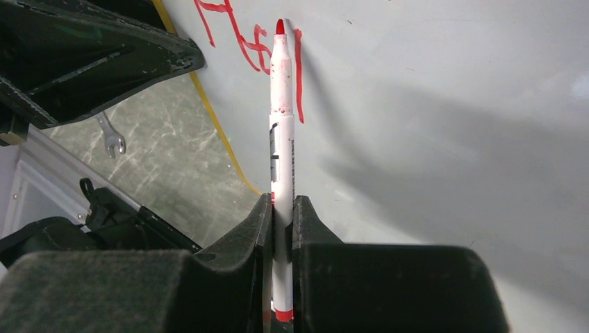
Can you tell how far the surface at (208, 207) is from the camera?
387 mm
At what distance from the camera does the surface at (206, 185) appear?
386 mm
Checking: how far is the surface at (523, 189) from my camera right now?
112 mm
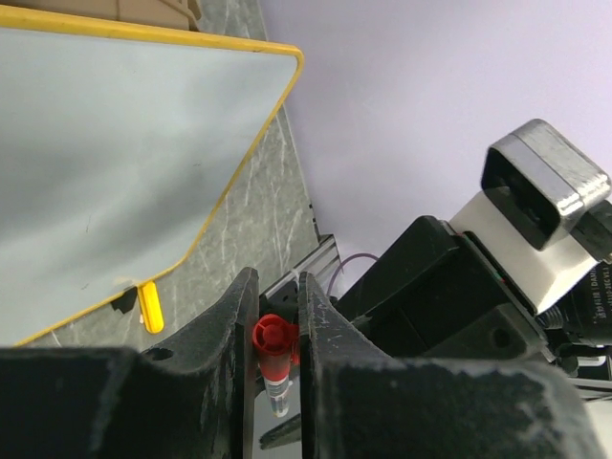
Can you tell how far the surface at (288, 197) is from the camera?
749 mm
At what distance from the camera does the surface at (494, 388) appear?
32 mm
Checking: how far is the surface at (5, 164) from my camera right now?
186 mm
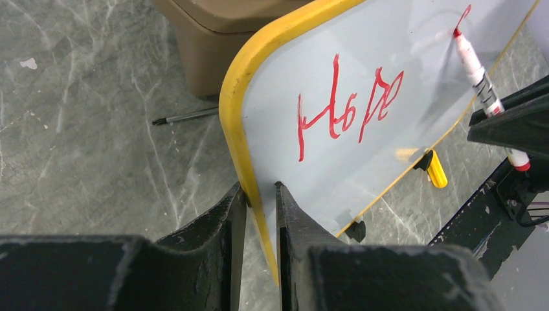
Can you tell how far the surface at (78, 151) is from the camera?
269 mm
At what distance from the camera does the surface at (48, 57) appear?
270 mm
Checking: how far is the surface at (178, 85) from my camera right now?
310 mm
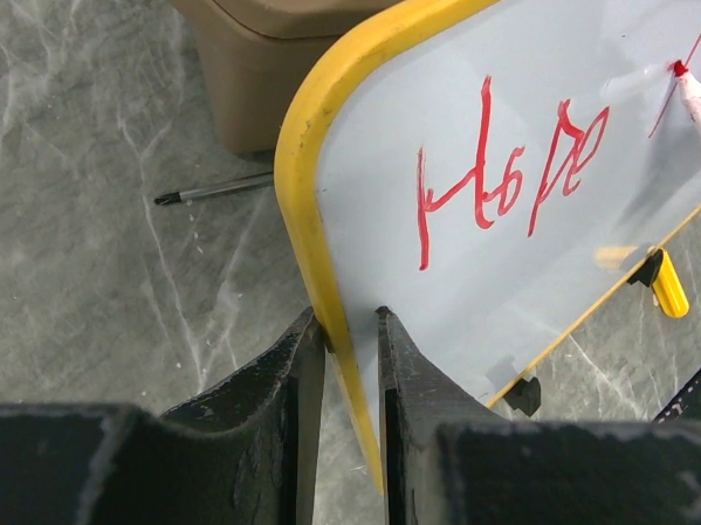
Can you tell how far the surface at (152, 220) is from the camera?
299 mm
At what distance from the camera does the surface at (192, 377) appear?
295 mm
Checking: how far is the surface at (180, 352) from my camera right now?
294 mm
